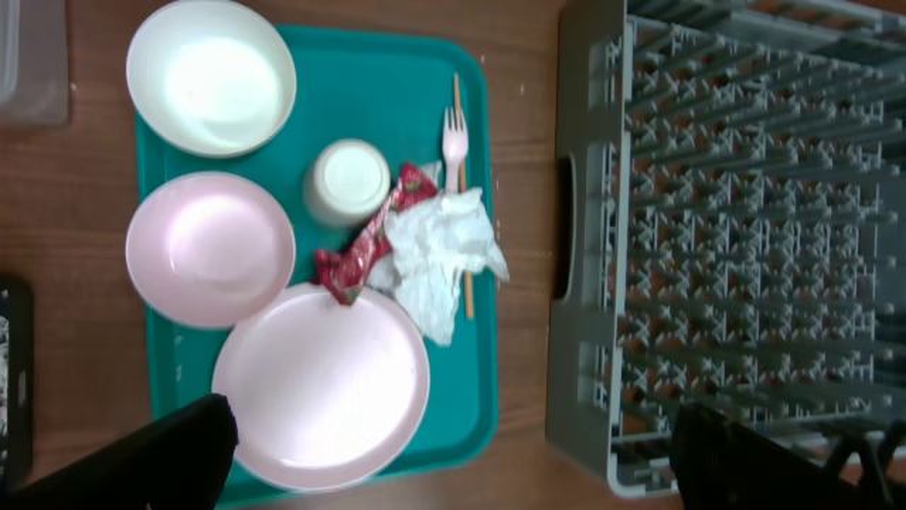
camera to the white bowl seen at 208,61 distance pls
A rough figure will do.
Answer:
Around 39 centimeters.
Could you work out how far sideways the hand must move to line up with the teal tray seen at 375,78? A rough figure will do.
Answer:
About 7 centimeters left.
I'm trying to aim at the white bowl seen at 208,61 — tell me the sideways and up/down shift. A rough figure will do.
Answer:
Go 21 centimeters left and 5 centimeters up.
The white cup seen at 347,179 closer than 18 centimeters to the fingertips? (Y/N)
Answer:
N
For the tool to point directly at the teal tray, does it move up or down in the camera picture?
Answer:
Shift up, then it points at the teal tray.
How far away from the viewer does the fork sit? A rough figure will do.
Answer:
Roughly 45 centimeters from the viewpoint.
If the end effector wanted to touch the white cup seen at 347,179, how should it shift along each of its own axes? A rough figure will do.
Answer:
Move 8 centimeters left, 3 centimeters down and 26 centimeters forward.
